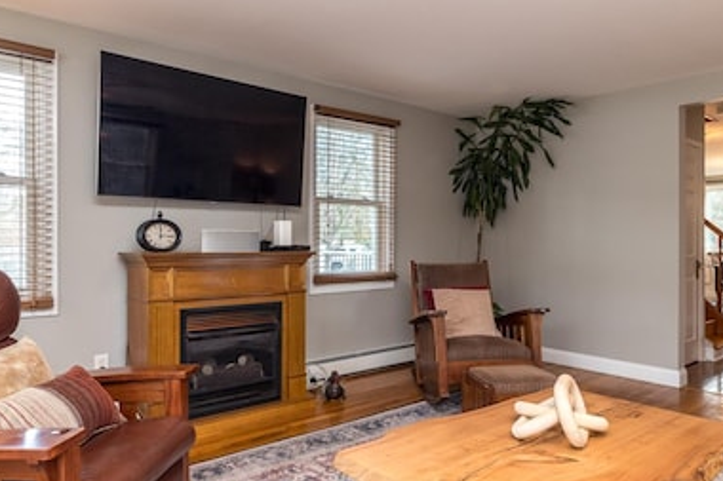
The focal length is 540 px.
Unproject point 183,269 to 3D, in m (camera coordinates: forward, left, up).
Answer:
(3.28, 1.09, -0.18)

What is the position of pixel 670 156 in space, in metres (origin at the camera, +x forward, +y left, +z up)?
(4.32, -2.45, 0.66)

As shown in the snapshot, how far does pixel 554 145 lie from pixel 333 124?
2.11 metres

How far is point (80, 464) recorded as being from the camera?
1.57 m

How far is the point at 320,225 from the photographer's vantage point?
443cm

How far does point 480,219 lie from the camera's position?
5.59m

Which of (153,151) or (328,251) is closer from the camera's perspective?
(153,151)

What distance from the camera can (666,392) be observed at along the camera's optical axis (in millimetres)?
4119

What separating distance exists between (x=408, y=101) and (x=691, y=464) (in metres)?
3.90

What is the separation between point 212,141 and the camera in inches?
144

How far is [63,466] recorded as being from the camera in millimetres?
1395

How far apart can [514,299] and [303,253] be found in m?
2.55

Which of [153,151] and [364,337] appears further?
[364,337]

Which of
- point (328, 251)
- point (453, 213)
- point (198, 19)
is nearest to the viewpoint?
point (198, 19)

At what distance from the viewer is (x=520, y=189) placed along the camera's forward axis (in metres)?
5.27

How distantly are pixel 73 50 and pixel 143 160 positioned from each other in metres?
0.74

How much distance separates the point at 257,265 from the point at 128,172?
0.99m

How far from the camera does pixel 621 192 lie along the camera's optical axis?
15.2ft

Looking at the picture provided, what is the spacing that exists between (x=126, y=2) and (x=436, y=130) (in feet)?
10.3

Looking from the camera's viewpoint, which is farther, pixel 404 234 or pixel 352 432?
pixel 404 234

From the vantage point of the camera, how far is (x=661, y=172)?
4370 mm

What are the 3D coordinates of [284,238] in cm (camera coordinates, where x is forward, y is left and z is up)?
(387, 56, 1)

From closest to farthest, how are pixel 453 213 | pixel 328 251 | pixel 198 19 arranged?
pixel 198 19 → pixel 328 251 → pixel 453 213
